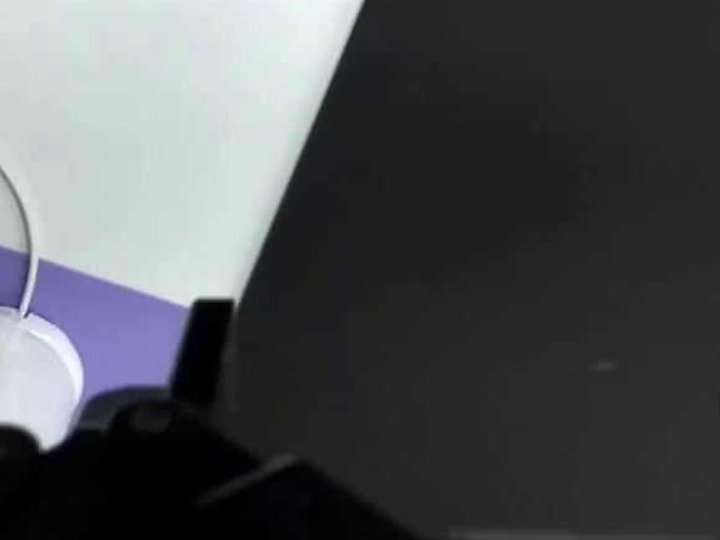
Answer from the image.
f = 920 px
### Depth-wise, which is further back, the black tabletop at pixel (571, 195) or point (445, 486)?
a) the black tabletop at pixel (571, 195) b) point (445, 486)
b

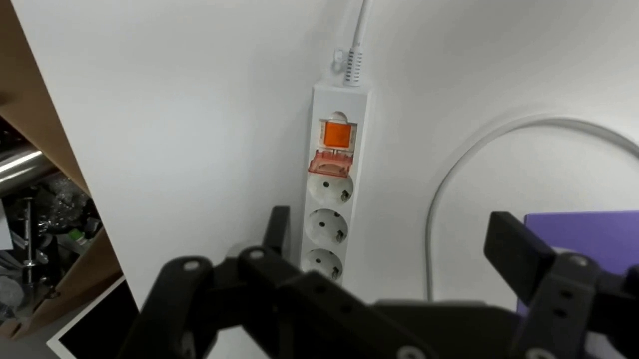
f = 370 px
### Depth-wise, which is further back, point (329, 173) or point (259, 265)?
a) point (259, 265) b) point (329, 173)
b

